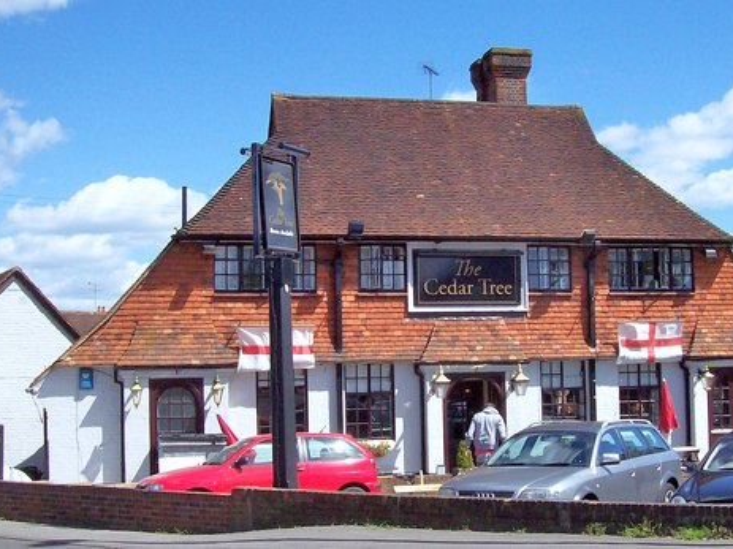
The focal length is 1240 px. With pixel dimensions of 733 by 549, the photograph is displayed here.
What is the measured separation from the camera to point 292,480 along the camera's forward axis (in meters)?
15.7

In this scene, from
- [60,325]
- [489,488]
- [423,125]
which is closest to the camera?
[489,488]

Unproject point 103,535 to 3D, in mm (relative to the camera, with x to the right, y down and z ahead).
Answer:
(-3369, 3348, 15878)

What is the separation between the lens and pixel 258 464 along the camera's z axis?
1885cm

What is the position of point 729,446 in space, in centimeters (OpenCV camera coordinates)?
(471, 224, 1606)

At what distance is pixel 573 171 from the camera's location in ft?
97.9

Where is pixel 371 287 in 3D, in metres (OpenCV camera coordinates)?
(0.10, 0.27, 26.87)

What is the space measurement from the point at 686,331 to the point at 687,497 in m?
14.0

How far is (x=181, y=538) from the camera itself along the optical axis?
1507cm

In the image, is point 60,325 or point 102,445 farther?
point 60,325

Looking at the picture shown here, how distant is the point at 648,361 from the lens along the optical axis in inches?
1089

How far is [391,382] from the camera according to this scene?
1046 inches

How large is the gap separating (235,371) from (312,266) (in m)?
2.85

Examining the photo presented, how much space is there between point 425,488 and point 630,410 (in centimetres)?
634

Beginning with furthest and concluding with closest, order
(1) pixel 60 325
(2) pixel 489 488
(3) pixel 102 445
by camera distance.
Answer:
(1) pixel 60 325 → (3) pixel 102 445 → (2) pixel 489 488

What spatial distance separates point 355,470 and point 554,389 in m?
9.52

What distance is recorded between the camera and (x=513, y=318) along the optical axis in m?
27.5

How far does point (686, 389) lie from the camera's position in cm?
2807

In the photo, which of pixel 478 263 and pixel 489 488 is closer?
pixel 489 488

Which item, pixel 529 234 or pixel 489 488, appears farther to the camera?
pixel 529 234

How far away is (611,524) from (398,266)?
48.9 feet

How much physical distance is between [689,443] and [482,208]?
707 centimetres

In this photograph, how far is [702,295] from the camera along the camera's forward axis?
28.7 m
